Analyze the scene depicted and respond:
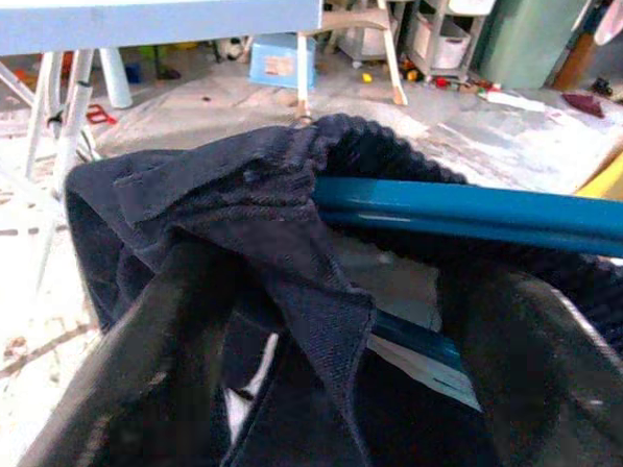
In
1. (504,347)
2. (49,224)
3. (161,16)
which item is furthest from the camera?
(49,224)

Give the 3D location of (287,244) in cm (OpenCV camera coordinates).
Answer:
(-0.4, 0.2, 7.4)

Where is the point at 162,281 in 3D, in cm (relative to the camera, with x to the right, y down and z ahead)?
(-2.4, 0.8, 6.8)

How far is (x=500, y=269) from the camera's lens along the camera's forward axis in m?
0.081

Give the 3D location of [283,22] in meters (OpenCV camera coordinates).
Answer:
(-0.034, -0.253, 0.510)

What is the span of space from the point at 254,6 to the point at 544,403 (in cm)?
51.9

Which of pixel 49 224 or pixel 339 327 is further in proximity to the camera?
pixel 49 224

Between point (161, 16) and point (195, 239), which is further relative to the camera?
point (161, 16)

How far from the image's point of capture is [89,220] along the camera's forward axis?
0.359 ft

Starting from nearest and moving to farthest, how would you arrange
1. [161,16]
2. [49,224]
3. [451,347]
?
[451,347] → [161,16] → [49,224]

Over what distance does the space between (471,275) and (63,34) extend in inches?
18.68

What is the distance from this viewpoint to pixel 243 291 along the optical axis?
88 mm

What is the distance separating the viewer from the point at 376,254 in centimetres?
10.2

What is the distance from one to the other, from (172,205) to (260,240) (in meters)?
0.018

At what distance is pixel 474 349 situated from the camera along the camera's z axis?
8.2cm

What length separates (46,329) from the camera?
0.935m

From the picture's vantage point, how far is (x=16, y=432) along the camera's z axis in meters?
0.790

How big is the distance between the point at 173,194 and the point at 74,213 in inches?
1.91

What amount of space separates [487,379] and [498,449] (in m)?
0.012

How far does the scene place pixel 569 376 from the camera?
5.9cm

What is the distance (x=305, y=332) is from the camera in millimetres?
81

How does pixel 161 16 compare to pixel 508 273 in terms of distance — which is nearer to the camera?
pixel 508 273
